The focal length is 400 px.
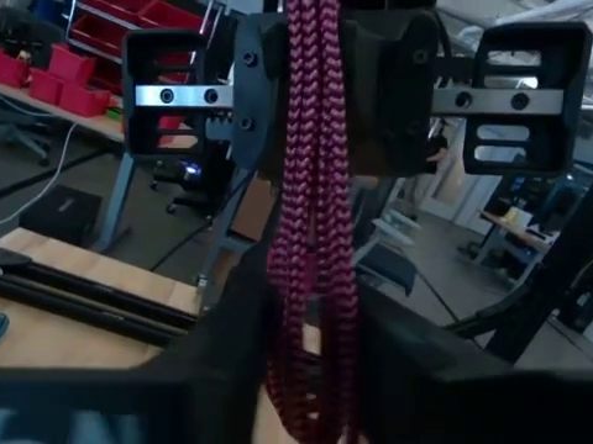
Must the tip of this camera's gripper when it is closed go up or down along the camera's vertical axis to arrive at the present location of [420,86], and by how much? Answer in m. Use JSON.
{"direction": "up", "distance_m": 0.066}

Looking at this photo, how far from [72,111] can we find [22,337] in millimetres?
1635

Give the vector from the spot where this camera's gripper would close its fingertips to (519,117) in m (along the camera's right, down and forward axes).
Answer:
(0.084, -0.061, 0.052)

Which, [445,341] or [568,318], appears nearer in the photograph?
[445,341]

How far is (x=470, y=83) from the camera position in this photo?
16.3cm

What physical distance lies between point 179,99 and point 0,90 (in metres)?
2.081

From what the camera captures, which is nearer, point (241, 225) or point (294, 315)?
point (294, 315)

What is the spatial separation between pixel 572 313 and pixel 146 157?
489.7 cm

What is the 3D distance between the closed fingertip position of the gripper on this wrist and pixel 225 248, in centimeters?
198.6

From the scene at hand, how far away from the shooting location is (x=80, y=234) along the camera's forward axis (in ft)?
6.806

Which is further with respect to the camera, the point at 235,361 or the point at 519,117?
the point at 519,117

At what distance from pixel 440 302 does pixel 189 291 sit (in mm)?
3259

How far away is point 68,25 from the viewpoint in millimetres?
3608

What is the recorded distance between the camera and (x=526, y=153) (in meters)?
0.170

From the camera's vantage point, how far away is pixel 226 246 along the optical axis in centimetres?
202.9

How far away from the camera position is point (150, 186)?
342.6 cm

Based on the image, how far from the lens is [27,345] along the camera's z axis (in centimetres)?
44.0

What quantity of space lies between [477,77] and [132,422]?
17.0 centimetres

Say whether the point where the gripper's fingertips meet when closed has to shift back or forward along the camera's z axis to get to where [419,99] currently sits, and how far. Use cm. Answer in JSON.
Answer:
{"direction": "forward", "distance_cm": 2.8}

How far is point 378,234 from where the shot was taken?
2434mm

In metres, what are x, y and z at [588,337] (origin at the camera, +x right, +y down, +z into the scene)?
(2.792, 1.109, 3.980)

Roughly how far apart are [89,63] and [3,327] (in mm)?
1720

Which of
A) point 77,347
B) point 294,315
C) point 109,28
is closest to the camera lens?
point 294,315

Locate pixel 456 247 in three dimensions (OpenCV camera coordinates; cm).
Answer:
(203.9, 32.6, 525.8)

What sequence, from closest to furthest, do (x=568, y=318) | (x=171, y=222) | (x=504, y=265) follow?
(x=171, y=222)
(x=568, y=318)
(x=504, y=265)

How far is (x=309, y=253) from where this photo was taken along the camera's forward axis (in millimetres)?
91

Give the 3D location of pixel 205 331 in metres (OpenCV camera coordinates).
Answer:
(-0.016, 0.019, 0.070)
